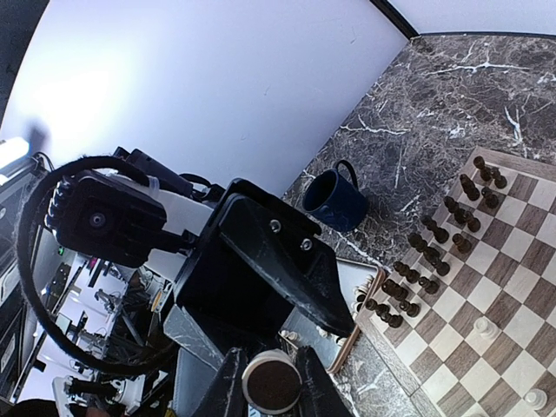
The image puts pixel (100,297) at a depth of 335 centimeters.
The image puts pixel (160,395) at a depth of 82 centimeters.
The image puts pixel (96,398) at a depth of 84 centimeters.
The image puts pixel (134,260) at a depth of 14 centimeters.
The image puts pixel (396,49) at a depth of 75 centimeters.
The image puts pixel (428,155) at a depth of 44 centimeters.
